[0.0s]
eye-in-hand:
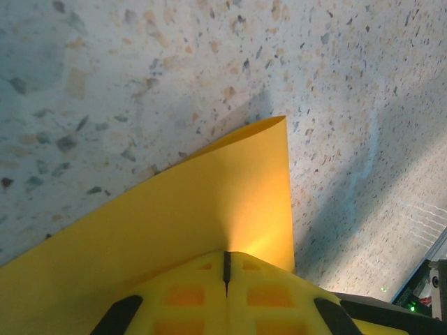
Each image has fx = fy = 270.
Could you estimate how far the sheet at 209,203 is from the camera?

7.8 centimetres.

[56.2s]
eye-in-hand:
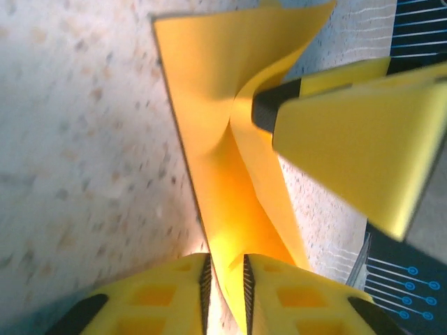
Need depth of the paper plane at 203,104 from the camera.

9.0 centimetres.

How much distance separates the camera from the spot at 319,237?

24.6 centimetres.

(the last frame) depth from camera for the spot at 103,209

6.8 centimetres.

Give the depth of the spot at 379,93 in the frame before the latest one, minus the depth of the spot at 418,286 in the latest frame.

-44.0 centimetres.

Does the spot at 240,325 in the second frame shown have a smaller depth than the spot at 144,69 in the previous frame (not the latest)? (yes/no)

No.

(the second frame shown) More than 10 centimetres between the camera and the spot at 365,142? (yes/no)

No.

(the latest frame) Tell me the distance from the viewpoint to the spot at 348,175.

6.5 centimetres.

